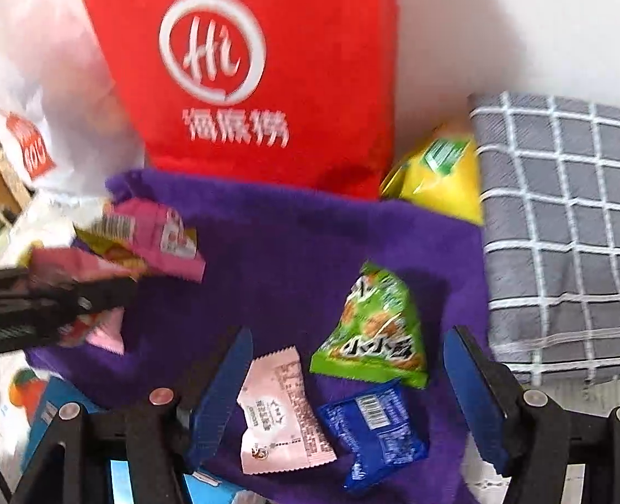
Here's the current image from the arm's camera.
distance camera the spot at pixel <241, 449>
17.2 cm

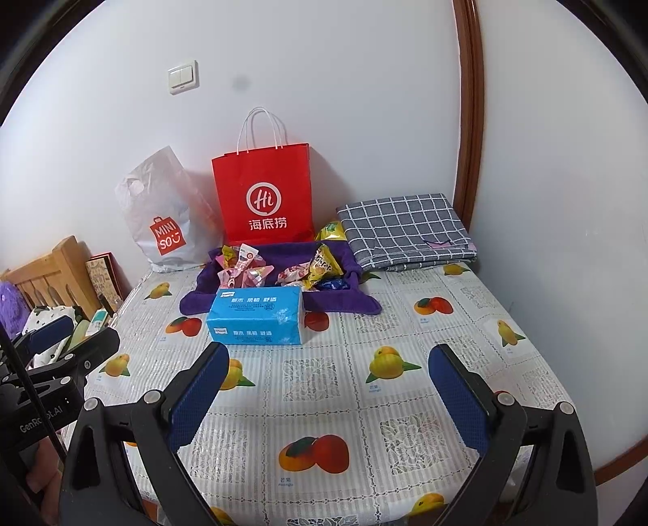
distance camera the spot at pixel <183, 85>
43.3 cm

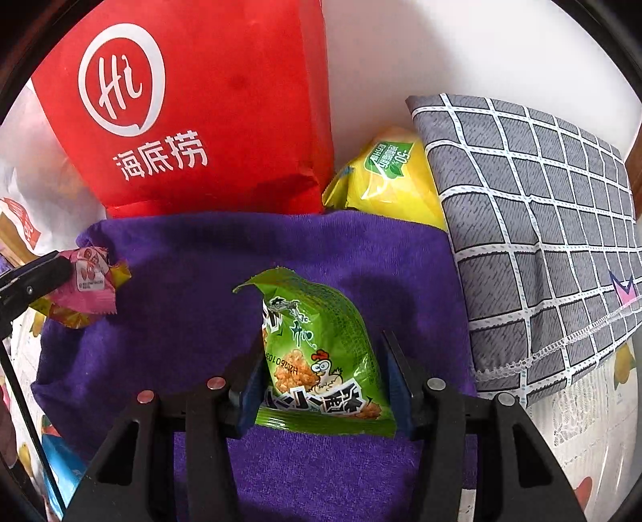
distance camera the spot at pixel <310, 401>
7.7 cm

